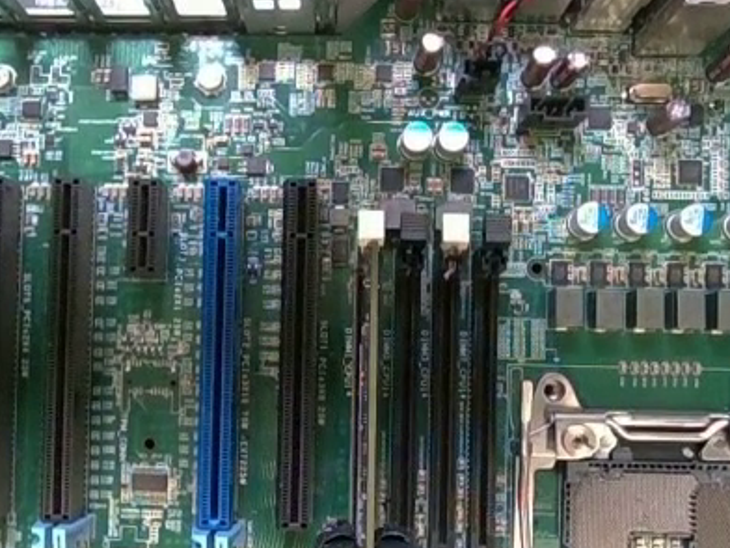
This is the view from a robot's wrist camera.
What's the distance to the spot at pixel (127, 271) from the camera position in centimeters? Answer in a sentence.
The distance between the lens and the spot at pixel (127, 271) is 18.9 cm.
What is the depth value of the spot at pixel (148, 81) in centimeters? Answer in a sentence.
Seen from the camera, the spot at pixel (148, 81) lies at a depth of 20.1 cm.
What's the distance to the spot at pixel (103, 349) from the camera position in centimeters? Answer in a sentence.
The distance between the camera and the spot at pixel (103, 349) comes out to 19.1 cm.
